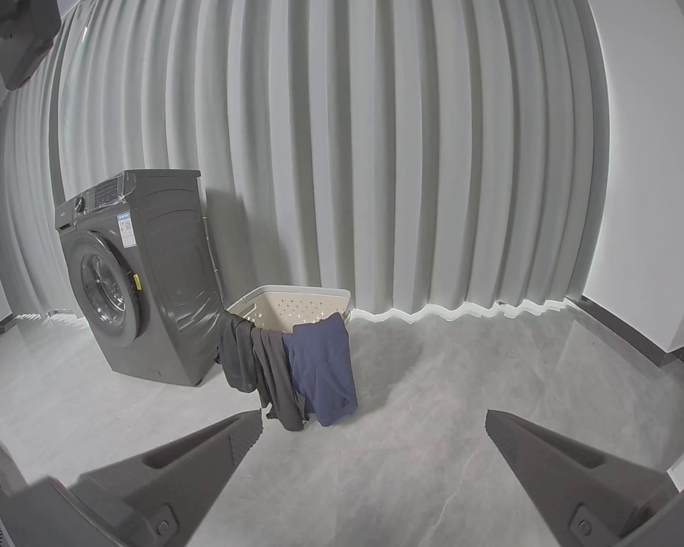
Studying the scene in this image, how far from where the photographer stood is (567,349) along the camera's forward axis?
81.7 cm

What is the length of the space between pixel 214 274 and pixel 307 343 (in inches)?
28.87

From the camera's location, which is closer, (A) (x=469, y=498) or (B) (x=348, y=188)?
(A) (x=469, y=498)

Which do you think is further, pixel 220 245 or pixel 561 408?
pixel 220 245

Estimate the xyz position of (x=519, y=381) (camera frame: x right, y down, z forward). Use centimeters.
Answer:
(68.9, 41.8, 71.8)

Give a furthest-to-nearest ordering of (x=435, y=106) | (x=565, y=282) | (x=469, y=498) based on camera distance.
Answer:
(x=565, y=282), (x=435, y=106), (x=469, y=498)

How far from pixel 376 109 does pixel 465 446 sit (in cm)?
133.7

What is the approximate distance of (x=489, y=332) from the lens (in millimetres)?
1062

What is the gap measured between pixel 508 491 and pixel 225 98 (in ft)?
6.211

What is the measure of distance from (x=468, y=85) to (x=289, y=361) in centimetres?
136.2

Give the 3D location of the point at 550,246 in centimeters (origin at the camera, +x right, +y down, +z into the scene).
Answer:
(120.3, -18.7, 107.9)

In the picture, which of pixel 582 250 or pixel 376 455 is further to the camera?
pixel 582 250

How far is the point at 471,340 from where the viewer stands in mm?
1019

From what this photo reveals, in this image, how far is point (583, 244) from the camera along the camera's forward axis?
104.9cm

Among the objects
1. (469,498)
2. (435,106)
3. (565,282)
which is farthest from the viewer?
(565,282)

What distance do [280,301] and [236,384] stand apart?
348 millimetres

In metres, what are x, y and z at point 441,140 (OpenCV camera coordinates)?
(0.473, -0.666, 1.027)

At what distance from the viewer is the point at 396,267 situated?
4.079ft

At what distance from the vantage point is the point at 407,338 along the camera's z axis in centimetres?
109.2

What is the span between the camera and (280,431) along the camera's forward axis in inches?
26.05

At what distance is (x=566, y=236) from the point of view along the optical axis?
3.460 feet

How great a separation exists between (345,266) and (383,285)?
0.749ft

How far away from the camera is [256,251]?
3.922 feet
